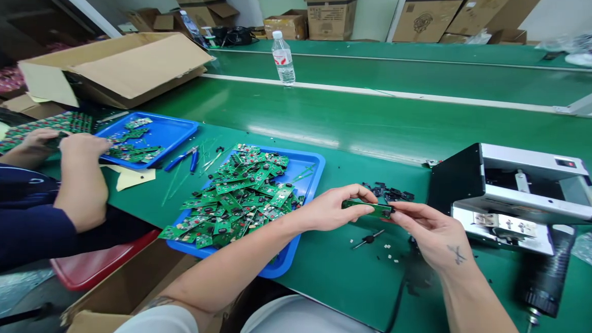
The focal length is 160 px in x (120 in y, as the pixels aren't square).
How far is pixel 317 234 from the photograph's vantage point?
333 millimetres

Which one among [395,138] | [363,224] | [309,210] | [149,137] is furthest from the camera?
[149,137]

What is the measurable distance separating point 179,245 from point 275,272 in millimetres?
206

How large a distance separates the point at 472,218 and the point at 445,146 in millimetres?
300

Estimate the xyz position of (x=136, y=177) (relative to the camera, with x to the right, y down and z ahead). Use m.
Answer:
(-0.463, 0.042, 0.514)

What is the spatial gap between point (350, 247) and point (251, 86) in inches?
37.81

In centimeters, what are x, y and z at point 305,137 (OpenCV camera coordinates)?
(3.3, -12.4, 50.6)

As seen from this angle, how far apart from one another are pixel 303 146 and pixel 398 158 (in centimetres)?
27.3

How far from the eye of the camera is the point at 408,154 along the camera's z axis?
422mm

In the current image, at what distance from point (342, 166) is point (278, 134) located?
254 millimetres

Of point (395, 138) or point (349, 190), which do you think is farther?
point (395, 138)

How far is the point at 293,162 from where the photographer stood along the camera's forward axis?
444mm

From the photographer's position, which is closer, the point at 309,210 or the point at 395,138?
the point at 309,210

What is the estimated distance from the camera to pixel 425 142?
437 millimetres

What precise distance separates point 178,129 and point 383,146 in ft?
2.298

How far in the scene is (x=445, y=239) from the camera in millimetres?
199

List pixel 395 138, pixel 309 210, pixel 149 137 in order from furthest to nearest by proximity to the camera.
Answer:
pixel 149 137
pixel 395 138
pixel 309 210

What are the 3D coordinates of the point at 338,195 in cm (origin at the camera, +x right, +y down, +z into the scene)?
(6.7, 6.0, 24.8)

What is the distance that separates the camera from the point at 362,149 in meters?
0.451

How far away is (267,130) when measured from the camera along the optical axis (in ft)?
1.790

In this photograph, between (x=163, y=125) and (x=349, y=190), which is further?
(x=163, y=125)

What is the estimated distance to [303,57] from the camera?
106.6 centimetres

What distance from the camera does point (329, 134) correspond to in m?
0.502
